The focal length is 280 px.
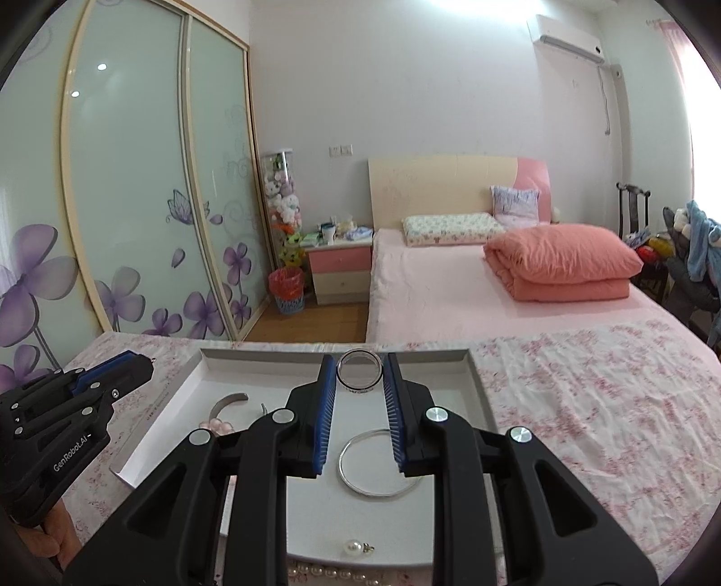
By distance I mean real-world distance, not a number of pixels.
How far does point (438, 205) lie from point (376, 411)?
198.4 centimetres

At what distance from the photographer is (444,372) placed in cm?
27.9

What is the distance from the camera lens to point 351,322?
182.8cm

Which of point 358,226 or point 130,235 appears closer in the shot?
point 130,235

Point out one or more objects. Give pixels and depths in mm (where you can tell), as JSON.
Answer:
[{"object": "pink floral cloth", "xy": [609, 406]}, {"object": "silver bangle", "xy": [361, 478]}, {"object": "tray", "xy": [479, 397], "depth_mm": 227}, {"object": "dark-edged silver ring", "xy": [361, 388]}, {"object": "pearl necklace", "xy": [331, 572]}, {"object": "small pearl earring", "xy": [354, 547]}]

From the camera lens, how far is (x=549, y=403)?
0.727 feet

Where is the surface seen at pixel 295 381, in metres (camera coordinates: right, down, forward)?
(-0.073, 0.101, 0.299)

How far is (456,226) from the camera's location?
1699mm

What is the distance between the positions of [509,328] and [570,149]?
2118 mm

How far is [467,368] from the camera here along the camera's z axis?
0.879 ft

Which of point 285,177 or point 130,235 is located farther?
point 285,177

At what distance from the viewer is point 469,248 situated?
5.149 feet

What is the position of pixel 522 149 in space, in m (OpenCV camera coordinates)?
(1.332, -1.177, 1.778)

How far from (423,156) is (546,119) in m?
1.23

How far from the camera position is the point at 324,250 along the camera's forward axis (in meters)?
1.92

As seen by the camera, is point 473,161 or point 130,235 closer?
point 130,235

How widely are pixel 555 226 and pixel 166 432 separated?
1505 mm

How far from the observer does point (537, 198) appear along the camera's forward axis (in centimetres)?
179.1
